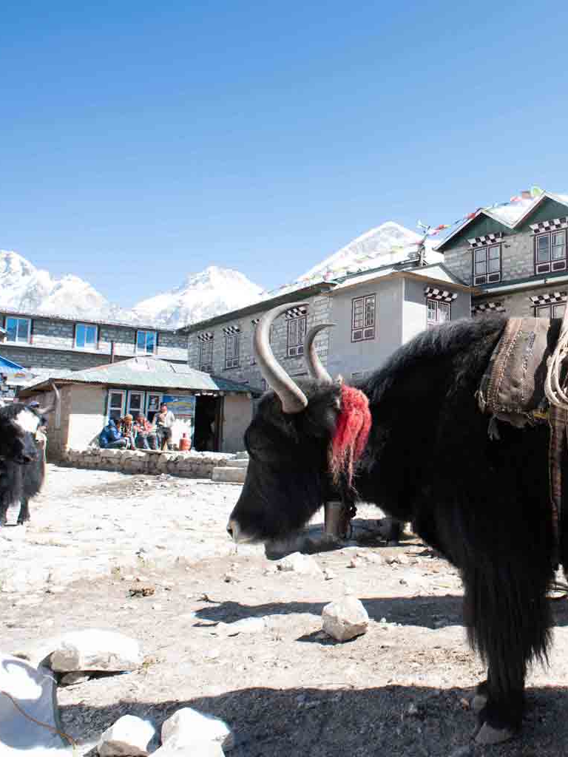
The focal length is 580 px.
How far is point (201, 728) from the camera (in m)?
2.117
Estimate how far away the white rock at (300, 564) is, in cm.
505.5
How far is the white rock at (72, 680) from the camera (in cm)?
276.6
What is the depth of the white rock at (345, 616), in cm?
320.3
